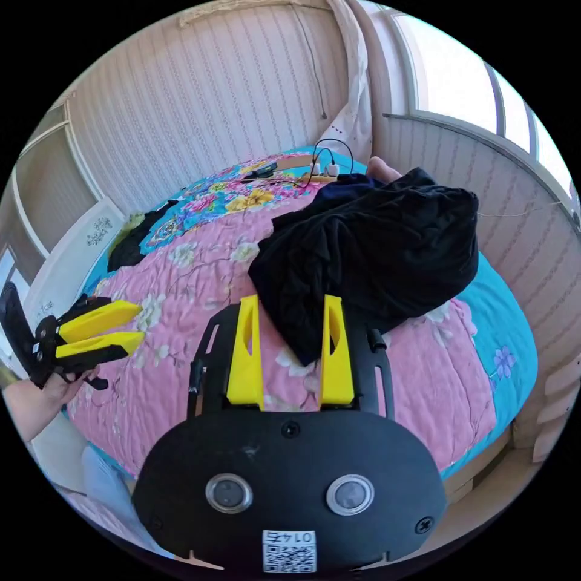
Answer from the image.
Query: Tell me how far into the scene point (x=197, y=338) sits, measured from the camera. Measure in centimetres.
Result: 33.3 cm
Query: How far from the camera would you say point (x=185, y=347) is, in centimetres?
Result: 32.7 cm
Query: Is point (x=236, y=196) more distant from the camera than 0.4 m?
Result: yes
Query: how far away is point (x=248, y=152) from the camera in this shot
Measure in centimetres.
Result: 130.5 cm
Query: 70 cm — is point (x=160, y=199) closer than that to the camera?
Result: no
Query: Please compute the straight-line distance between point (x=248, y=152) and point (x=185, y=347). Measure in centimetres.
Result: 182.9 cm
